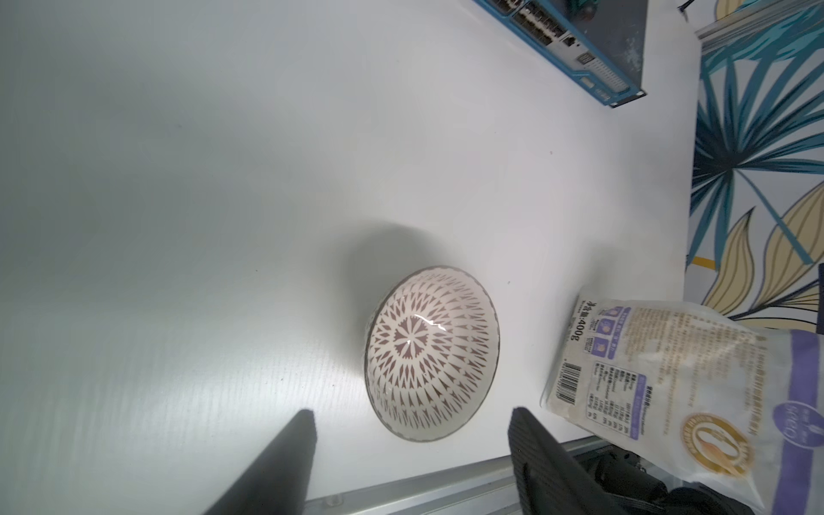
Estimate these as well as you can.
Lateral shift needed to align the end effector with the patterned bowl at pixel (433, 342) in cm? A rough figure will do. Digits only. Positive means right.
2
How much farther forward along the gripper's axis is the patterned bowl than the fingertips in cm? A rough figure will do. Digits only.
13
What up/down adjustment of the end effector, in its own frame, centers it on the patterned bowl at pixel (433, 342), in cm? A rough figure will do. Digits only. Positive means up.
-9
